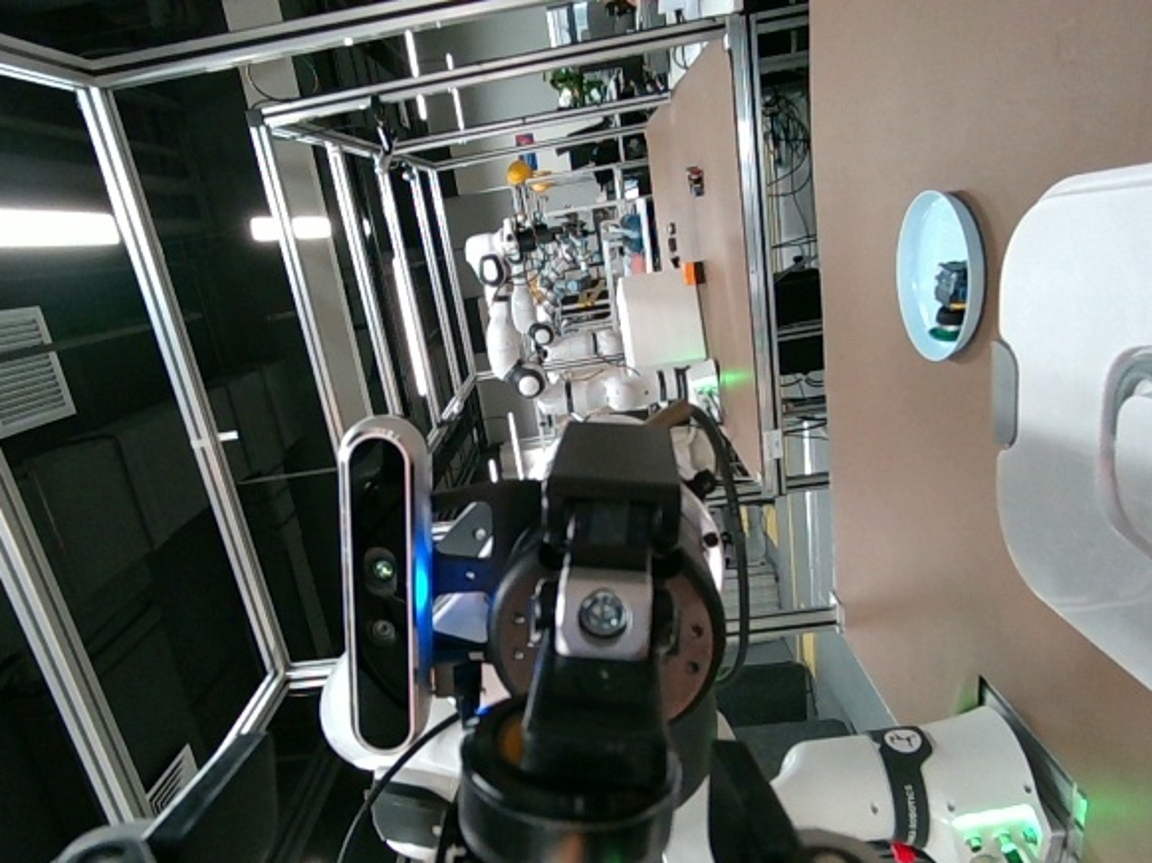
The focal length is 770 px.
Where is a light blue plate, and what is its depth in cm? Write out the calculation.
Position in the image: (936, 233)
Opposite edges: (940, 193), (940, 360)
Size in pixels = 360 - 193 = 167 px
Real size ≈ 17.7 cm
Depth = focal length · real size / size in pixels = 770 · 17.7 / 167 = 81.6 cm
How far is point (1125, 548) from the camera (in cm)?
35.6
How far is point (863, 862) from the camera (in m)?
0.108
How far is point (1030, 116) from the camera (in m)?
0.652
